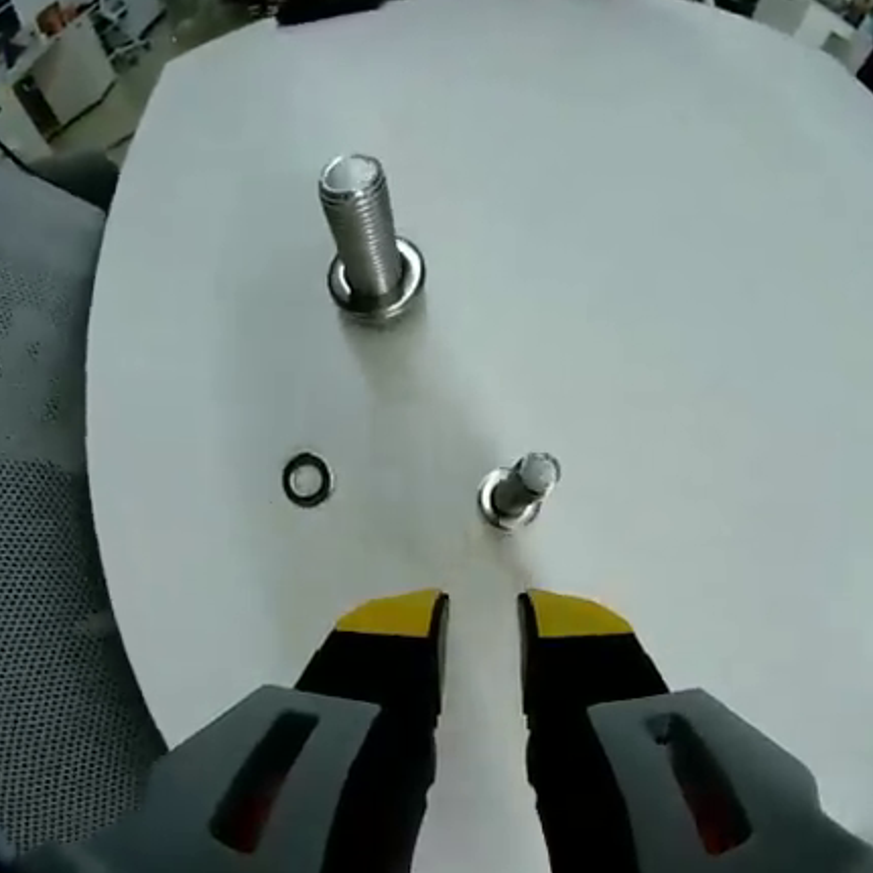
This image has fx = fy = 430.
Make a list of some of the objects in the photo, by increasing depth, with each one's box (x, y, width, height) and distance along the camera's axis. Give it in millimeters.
- silver metal bolt: [319, 154, 105, 169]; 137 mm
- small metal ring: [327, 238, 99, 87]; 152 mm

